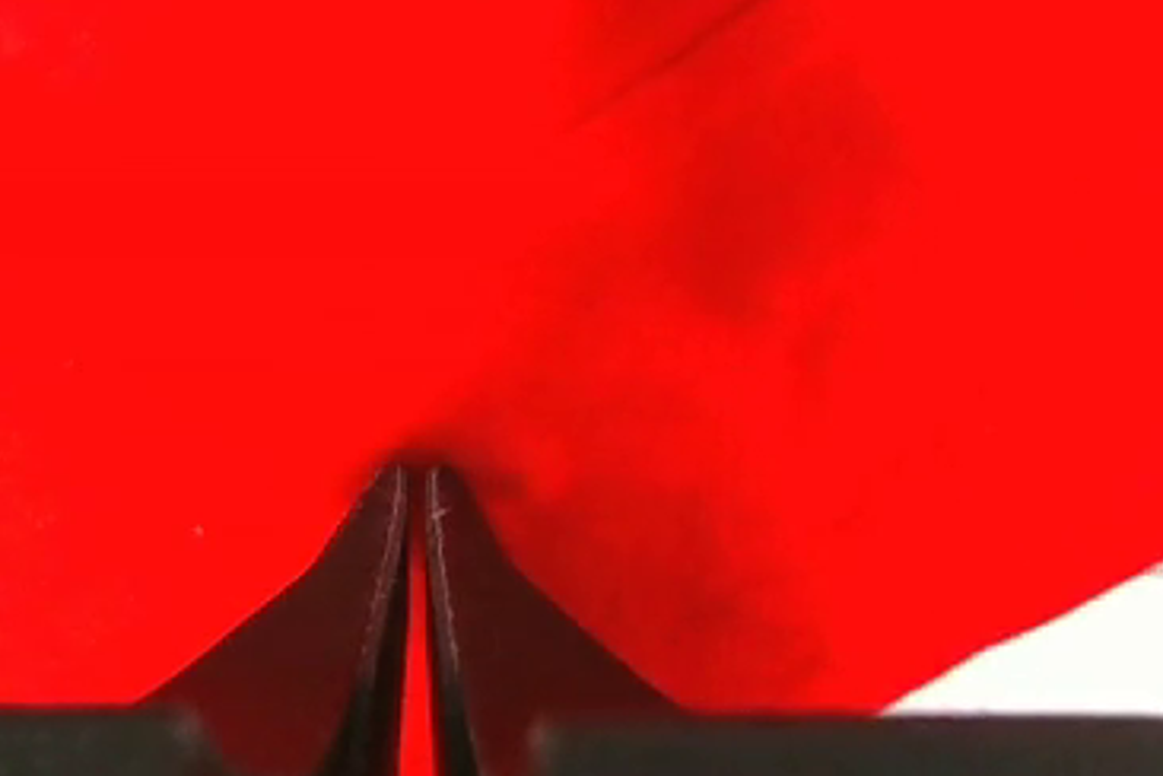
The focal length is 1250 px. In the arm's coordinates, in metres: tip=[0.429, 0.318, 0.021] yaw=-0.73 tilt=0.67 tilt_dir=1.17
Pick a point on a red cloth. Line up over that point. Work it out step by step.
Red cloth: at (767, 65)
Spot straight below the gripper: (415, 496)
Gap right in the image ≈ 0.038 m
Gap up in the image ≈ 0.051 m
Image right, in the arm's axes = (cos(yaw), sin(yaw)) = (cos(-0.73), sin(-0.73)) = (0.745, -0.667)
Image up, in the arm's axes = (-sin(yaw), cos(yaw)) = (0.667, 0.745)
Move = gap right × image right + gap up × image up = 0.038 × (0.745, -0.667) + 0.051 × (0.667, 0.745) = (0.062, 0.013) m
Target = tip + move = (0.429, 0.318) + (0.062, 0.013) = (0.491, 0.331) m
Distance to move = √(0.062² + 0.013²) = 0.063 m
Lined up to begin with (within 0.02 m)? 0.063 ≥ 0.02, so no
